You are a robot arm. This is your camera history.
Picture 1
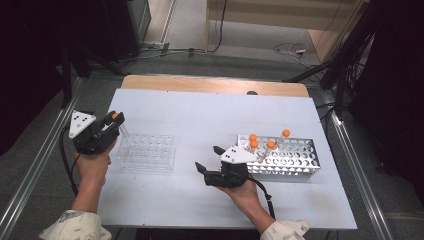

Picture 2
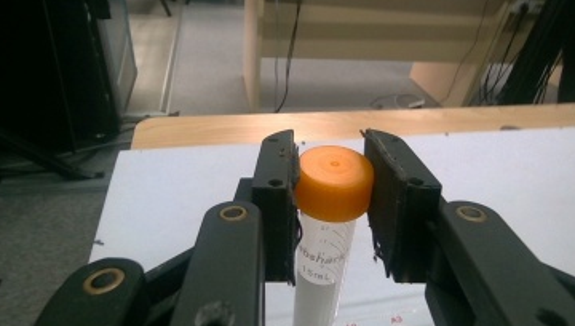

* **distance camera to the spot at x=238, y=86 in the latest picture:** 208.2 centimetres
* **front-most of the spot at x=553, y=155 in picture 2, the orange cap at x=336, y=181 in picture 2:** the orange cap at x=336, y=181 in picture 2
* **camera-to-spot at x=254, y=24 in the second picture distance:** 154.8 centimetres
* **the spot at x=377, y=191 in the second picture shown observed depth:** 9.3 centimetres
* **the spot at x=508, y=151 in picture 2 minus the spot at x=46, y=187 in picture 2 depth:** -81.7 centimetres
